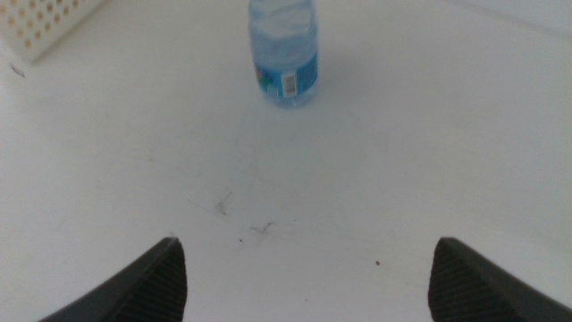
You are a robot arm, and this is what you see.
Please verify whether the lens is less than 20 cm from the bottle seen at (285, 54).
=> no
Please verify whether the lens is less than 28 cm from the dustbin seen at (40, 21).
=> no
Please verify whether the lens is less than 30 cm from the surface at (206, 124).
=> no
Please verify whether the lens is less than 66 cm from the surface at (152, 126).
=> yes
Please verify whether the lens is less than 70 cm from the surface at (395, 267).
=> yes
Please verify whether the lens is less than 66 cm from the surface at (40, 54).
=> yes
